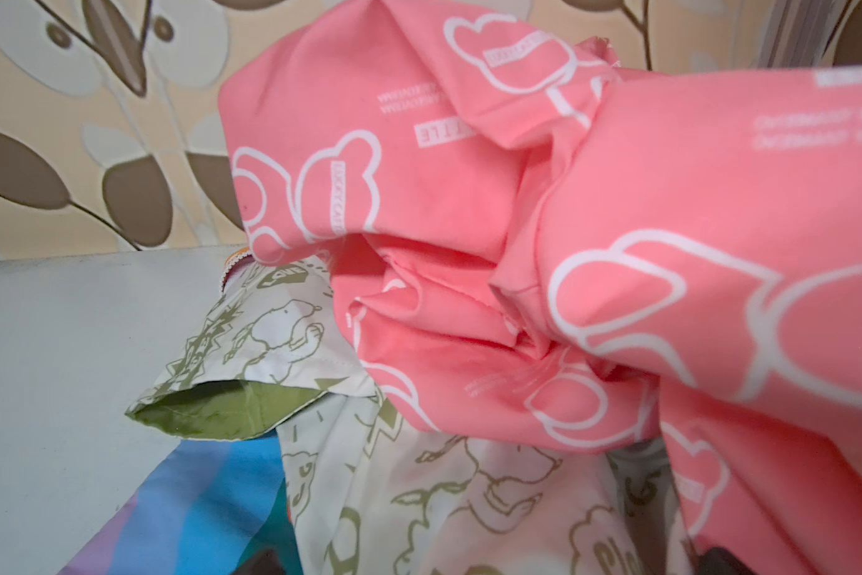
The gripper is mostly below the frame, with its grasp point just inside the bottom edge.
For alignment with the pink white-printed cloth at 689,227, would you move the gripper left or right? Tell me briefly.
Right, I think.
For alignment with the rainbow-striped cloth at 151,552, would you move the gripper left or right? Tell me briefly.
Left, I think.
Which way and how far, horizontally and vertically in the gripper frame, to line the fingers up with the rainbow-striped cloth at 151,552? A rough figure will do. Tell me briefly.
You'd move 6 inches left and 3 inches down.
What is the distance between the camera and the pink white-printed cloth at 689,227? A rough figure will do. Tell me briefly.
Its depth is about 3 inches.
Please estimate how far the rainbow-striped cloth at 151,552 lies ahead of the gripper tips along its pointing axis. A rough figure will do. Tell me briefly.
Still 3 inches.
